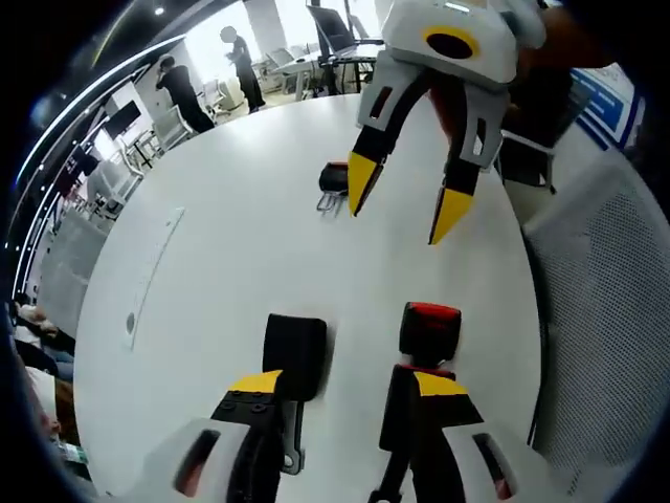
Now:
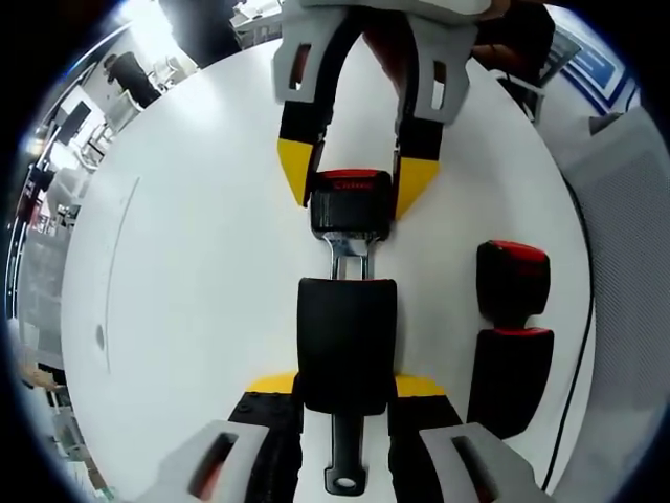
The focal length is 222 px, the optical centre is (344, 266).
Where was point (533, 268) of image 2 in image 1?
[440, 323]
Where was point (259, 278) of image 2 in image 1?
[261, 305]
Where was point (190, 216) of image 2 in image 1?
[222, 254]
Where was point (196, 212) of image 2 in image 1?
[227, 252]
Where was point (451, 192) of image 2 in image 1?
[401, 263]
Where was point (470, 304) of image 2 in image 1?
[396, 345]
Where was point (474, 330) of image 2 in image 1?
[397, 365]
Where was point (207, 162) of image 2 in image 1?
[240, 216]
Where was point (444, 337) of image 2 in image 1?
[371, 365]
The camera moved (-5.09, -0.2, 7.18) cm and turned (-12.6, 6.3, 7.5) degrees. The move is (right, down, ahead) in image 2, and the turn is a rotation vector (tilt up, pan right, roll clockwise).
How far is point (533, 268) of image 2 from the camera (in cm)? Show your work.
In image 1: (440, 323)
Lens distortion: too large to triangulate
Depth: about 9.5 cm
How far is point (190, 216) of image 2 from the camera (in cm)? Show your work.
In image 1: (222, 254)
Lens distortion: too large to triangulate
Depth: about 16.6 cm
